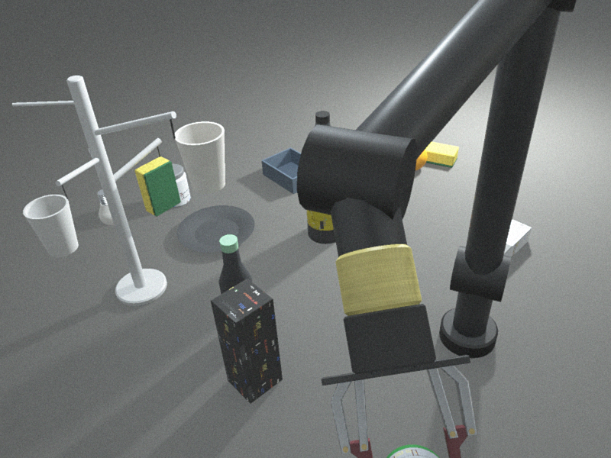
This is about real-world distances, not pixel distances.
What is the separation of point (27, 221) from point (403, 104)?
1224 mm

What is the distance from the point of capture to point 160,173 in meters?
1.043

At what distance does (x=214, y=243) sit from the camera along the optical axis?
1.275 m

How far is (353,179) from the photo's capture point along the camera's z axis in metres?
0.437

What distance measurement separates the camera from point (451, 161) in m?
1.488

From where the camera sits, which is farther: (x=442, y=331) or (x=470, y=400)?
(x=442, y=331)

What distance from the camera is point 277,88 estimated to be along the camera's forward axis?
2.001m

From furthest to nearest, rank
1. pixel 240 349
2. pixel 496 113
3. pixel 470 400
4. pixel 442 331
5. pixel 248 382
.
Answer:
pixel 442 331
pixel 248 382
pixel 240 349
pixel 496 113
pixel 470 400

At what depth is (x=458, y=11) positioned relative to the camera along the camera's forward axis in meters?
2.671

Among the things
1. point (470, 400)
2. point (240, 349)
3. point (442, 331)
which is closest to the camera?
point (470, 400)

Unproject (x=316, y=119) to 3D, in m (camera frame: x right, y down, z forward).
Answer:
(0.023, -0.226, 1.103)

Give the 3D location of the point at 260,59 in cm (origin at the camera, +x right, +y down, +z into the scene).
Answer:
(-19.2, -71.8, 226.1)

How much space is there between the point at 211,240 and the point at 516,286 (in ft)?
2.274

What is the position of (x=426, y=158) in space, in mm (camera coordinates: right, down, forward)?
(333, -194, 1469)

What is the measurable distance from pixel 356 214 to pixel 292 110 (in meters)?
1.466

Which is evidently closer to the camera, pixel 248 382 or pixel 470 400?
pixel 470 400

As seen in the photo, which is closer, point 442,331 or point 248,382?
point 248,382

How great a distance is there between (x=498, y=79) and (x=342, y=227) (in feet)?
1.232

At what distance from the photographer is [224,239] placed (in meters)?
0.916

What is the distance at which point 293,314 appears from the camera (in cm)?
108.4

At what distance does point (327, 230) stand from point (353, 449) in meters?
0.825

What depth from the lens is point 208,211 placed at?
1.364 m

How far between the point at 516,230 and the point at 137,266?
0.833 meters
